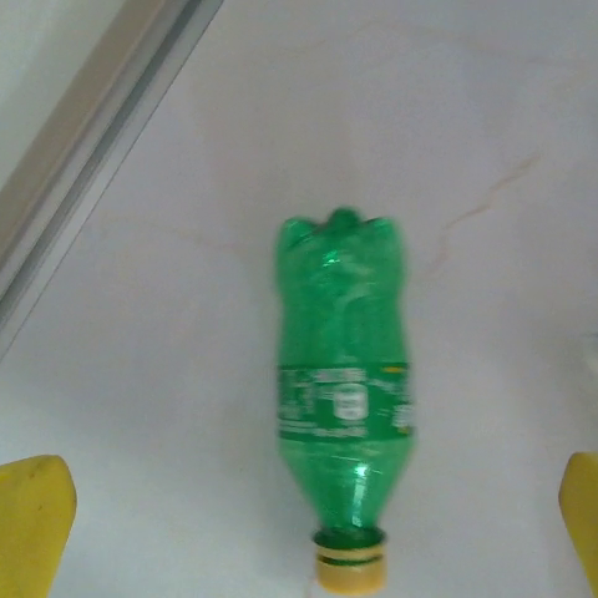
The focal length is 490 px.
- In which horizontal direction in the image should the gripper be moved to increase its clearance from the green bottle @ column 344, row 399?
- left
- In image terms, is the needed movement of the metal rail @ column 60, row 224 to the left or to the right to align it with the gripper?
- right
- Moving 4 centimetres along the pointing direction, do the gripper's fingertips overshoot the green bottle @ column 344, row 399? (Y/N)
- N
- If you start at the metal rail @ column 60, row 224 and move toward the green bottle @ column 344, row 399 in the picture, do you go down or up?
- down
